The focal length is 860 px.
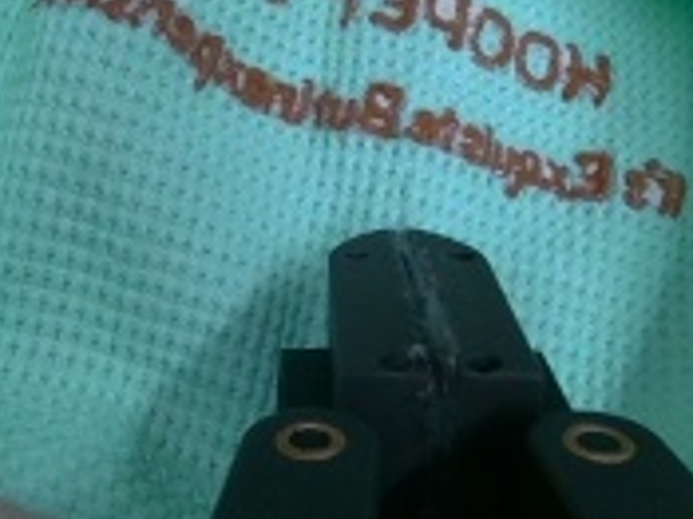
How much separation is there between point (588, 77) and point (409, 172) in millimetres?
28

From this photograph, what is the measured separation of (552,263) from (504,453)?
3.1 cm

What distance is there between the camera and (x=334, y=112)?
0.099 meters

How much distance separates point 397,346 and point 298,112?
0.033 meters

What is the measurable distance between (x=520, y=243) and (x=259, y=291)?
0.102 feet

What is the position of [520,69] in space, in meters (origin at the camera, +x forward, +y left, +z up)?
(0.107, -0.022, 0.024)

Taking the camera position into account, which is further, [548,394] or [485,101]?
[485,101]

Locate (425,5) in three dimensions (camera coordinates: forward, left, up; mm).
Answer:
(105, -10, 31)

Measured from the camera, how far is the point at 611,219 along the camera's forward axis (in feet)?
0.339

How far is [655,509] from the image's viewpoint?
0.063 m

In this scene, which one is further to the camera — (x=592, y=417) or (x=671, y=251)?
(x=671, y=251)

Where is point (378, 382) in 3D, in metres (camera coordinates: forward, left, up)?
(0.076, -0.003, -0.011)

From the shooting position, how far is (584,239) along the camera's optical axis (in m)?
0.102

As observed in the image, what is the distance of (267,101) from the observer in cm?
9.8

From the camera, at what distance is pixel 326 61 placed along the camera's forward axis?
0.100m

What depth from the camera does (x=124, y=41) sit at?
94 millimetres

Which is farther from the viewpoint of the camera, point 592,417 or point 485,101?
point 485,101

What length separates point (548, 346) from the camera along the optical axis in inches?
3.88

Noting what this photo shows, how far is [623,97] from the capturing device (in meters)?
0.108

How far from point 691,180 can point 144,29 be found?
67 mm
